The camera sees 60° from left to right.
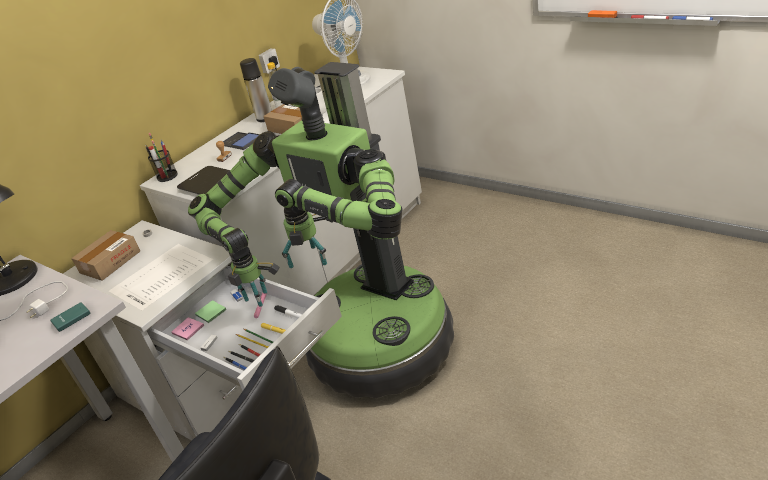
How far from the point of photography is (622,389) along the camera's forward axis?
2.279m

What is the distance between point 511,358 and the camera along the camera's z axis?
8.152 feet

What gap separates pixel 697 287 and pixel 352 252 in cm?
145.2

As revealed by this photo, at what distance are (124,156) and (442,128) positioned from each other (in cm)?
159.6

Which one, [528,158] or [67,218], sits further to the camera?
[528,158]

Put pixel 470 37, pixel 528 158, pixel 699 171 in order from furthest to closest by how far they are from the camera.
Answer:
pixel 528 158 → pixel 470 37 → pixel 699 171

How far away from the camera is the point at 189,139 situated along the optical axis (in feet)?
8.976

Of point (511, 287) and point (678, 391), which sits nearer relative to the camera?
point (678, 391)

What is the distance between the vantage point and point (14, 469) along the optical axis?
2.415 m

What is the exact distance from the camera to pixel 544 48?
2.842 m

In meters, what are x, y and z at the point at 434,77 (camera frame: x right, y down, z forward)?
(0.249, -0.800, 3.270)

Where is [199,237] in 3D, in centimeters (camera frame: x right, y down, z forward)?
(-70.8, -1.0, 255.0)

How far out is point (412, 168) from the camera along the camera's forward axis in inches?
130.15

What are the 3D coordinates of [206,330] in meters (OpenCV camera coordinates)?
(-0.578, 0.295, 2.162)

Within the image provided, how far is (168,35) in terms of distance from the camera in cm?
255.3

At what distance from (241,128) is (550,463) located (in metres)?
1.804

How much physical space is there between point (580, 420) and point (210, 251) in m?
1.389

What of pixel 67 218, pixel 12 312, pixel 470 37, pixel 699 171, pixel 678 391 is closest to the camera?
pixel 12 312

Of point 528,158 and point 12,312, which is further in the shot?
point 528,158

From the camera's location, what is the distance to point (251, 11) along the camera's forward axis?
285.2cm

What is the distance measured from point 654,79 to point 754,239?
0.800 m

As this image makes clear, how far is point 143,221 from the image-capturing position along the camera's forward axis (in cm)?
260.6

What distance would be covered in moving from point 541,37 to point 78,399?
2385 mm
